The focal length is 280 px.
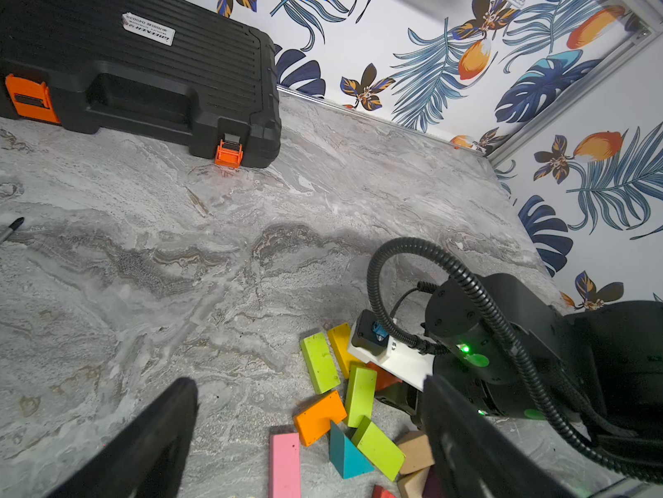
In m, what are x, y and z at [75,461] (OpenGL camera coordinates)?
(-0.216, -0.167, -0.226)

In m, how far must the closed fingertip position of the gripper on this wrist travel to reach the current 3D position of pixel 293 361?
0.269

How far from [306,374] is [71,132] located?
0.421 m

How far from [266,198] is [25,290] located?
0.950 ft

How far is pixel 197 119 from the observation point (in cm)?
34.8

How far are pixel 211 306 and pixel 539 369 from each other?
31.1 centimetres

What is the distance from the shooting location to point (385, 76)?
64.0cm

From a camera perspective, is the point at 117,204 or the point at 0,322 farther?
the point at 117,204

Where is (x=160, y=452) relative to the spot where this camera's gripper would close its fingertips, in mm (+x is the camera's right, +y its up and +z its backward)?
(-39, -6, 23)

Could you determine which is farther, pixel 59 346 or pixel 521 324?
pixel 59 346

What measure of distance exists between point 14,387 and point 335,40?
67.0 cm

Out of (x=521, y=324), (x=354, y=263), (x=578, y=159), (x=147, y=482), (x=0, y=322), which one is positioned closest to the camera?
(x=147, y=482)

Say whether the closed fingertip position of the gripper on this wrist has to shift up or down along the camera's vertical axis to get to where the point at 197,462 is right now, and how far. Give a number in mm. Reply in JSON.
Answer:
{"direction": "down", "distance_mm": 144}

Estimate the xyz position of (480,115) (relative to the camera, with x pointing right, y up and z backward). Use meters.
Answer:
(0.413, 0.349, -0.792)

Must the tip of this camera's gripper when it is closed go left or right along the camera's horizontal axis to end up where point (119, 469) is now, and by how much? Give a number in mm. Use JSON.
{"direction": "left", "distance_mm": 39}

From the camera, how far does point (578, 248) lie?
735 millimetres

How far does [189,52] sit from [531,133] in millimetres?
909

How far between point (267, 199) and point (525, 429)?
1.724 ft

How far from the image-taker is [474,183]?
0.766 m

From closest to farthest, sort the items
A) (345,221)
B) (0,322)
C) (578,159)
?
(0,322), (345,221), (578,159)

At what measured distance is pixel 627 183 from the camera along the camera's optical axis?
664 millimetres

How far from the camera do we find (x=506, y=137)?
88.1 centimetres

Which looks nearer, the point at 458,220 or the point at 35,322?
the point at 35,322

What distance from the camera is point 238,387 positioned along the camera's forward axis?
0.307 metres

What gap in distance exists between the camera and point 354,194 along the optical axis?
1.742 ft

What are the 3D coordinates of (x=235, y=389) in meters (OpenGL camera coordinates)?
(-0.106, -0.144, -0.305)

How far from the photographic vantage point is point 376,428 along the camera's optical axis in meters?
0.339
